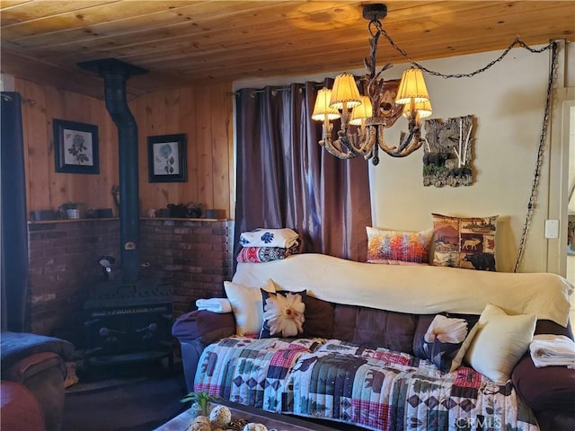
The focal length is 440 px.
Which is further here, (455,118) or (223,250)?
(223,250)

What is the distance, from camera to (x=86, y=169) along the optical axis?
12.9 ft

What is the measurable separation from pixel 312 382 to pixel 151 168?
8.90 feet

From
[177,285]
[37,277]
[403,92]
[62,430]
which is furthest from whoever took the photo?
[177,285]

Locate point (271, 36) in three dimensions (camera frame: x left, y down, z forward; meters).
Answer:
(0.09, -1.08, 2.66)

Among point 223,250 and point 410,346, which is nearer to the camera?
point 410,346

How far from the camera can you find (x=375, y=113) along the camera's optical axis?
2359mm

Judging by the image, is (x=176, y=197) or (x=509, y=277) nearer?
(x=509, y=277)

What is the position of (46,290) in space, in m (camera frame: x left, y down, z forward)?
(1.90, 0.59, 3.50)

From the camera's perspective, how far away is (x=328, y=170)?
11.1 feet

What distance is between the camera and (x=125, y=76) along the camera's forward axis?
11.0 ft

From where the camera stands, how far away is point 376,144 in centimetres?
242

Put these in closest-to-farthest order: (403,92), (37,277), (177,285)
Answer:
(403,92), (37,277), (177,285)

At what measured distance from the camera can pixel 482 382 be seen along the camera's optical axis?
7.36ft

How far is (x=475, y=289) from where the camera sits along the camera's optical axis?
2.71 m

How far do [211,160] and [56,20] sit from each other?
70.5 inches

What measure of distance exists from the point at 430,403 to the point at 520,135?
1842 millimetres

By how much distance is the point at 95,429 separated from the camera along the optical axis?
2662mm

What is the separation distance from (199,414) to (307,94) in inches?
96.2

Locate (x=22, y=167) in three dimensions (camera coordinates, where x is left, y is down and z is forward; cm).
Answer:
(187, -34, 312)

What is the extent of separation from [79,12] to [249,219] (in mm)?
1971

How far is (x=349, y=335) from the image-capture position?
2967mm

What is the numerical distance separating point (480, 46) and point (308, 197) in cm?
158
